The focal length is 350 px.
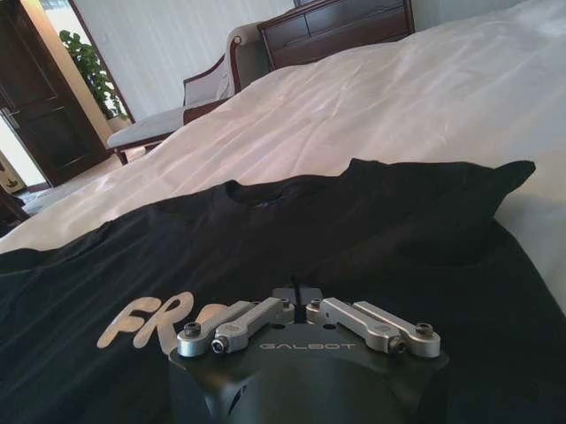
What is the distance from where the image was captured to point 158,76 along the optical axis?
3.883m

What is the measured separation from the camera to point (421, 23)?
2.868 meters

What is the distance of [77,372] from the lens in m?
0.243

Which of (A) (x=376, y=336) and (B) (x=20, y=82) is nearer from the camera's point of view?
(A) (x=376, y=336)

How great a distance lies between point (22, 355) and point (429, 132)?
0.461 metres

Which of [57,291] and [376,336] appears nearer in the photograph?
[376,336]

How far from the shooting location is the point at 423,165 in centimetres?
33.2

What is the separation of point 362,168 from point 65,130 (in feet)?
16.336

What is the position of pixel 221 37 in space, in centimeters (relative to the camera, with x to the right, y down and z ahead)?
(-57.5, -177.1, 343.5)

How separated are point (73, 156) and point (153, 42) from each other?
1867 millimetres

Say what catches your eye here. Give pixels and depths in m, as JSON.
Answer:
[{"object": "shirt", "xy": [372, 222], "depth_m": 0.288}]

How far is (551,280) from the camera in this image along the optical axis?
0.656 feet

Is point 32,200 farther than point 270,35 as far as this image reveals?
Yes

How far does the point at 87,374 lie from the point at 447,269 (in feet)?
0.818

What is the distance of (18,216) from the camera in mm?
3061

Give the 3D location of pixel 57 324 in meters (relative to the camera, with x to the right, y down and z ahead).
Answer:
(-0.195, 0.097, 0.301)

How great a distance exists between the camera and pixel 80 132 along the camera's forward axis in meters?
4.524

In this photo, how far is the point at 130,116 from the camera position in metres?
4.297
